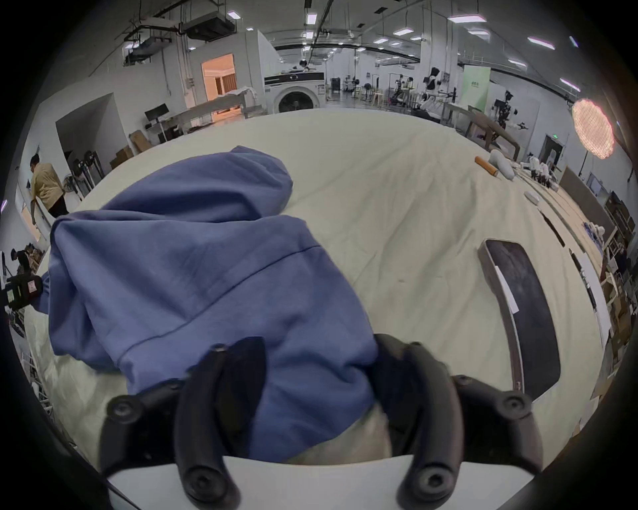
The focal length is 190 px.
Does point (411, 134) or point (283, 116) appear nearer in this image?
point (411, 134)

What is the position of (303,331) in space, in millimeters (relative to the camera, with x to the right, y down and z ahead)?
(-10, 48, 114)

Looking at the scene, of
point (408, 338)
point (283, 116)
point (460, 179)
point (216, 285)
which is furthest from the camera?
point (283, 116)

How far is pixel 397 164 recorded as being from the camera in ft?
0.862

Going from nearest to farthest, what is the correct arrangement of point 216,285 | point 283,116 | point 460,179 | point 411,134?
1. point 216,285
2. point 460,179
3. point 411,134
4. point 283,116

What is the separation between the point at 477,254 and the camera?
14.8 cm

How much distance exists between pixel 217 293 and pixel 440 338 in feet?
0.541

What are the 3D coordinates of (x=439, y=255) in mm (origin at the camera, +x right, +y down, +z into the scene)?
(109, 0, 149)

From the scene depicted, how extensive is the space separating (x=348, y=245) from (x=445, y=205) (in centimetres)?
14.6

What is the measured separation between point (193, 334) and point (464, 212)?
306mm

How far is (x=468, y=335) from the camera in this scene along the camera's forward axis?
0.336 feet

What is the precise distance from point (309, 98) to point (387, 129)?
5.399 feet

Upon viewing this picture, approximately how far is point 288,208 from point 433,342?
0.595 ft

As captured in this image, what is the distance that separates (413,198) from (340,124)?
37.9 centimetres

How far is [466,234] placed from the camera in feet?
0.541

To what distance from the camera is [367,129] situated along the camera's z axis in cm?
40.6

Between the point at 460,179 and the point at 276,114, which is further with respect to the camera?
the point at 276,114

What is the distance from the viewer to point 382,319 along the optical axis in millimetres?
118

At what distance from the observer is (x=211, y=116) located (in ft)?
15.248

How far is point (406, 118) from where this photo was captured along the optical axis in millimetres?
613

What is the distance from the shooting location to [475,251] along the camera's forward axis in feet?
0.493

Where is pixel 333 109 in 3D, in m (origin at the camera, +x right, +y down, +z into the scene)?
(0.062, -0.661, 0.685)
